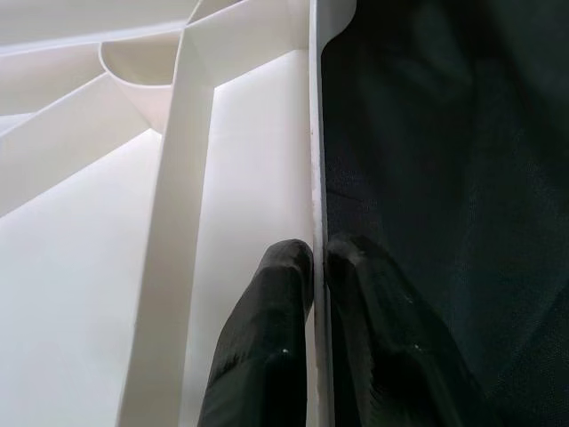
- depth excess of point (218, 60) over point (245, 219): 30 mm.
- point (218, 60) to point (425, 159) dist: 122 mm.
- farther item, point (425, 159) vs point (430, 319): Point (425, 159).
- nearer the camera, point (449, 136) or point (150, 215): Point (150, 215).
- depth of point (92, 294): 172 mm.
